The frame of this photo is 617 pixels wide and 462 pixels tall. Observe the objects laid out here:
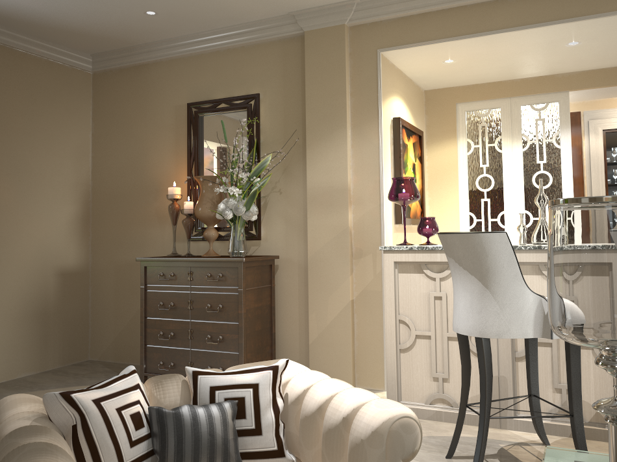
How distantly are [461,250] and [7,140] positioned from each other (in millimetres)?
3184

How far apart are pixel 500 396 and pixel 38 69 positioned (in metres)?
3.71

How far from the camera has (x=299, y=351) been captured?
12.3 ft

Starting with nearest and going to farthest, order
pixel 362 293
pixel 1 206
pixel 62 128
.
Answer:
pixel 362 293 → pixel 1 206 → pixel 62 128

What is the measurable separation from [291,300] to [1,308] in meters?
1.92

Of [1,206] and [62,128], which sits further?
[62,128]

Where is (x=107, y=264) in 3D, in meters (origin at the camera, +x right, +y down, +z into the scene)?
(-1.55, 0.26, 4.47)

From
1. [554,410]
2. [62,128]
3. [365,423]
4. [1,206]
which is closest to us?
[365,423]

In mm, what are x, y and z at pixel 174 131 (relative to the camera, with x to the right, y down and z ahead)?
(-983, -731, 4196)

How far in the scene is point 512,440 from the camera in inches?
103

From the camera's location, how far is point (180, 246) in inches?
164

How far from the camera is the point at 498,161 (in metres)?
4.25

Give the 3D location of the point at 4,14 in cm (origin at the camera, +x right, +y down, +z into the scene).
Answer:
(-194, -138, 363)

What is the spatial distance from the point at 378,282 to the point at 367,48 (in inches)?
57.2

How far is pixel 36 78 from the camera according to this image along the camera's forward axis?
13.5ft

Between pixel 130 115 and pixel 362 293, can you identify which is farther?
pixel 130 115

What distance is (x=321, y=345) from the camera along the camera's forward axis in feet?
11.8

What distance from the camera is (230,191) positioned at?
347 cm

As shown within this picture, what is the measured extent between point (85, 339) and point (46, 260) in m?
0.72

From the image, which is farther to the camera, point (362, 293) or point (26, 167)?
point (26, 167)

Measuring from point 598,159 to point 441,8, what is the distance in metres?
2.81

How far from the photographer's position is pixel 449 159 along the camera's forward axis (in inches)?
173

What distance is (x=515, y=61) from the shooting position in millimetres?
3753
